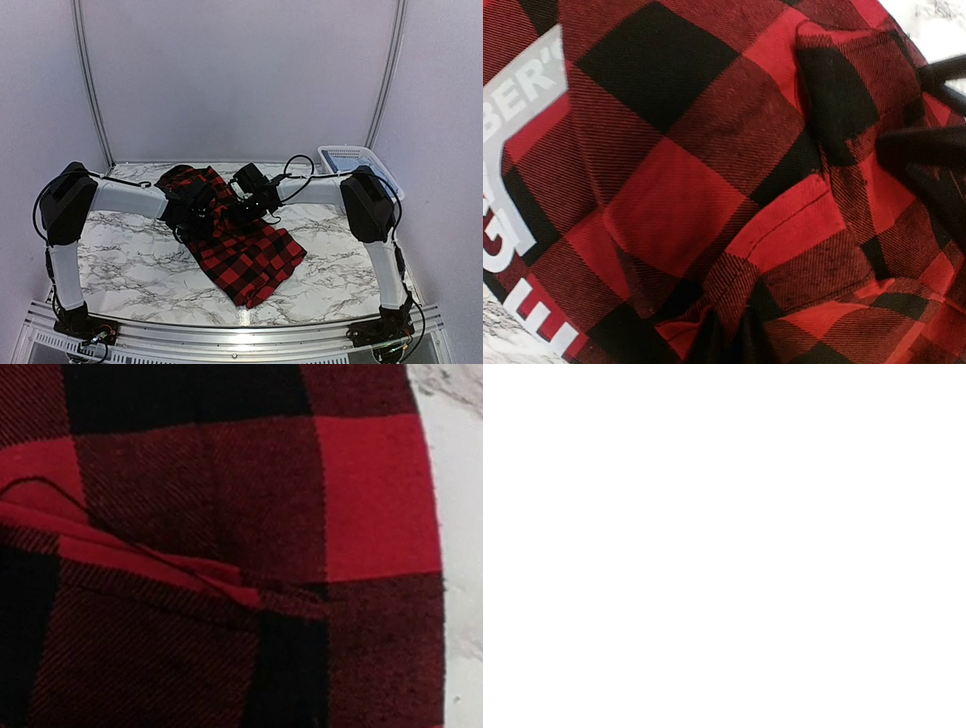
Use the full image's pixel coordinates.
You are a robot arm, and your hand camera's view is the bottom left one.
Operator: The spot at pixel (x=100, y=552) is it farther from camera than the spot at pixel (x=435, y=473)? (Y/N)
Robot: N
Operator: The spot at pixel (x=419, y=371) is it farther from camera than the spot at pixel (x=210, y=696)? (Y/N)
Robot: Y
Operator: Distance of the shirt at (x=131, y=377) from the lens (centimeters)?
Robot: about 9.9cm
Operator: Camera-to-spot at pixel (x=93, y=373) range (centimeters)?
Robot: about 9.6cm
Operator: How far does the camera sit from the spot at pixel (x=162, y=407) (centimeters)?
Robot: about 10.0cm
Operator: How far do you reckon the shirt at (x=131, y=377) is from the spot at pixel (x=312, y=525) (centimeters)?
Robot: about 5.1cm
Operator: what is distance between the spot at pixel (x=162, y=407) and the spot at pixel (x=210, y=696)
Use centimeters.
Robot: about 6.0cm
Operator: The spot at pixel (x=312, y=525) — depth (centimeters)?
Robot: about 10.7cm
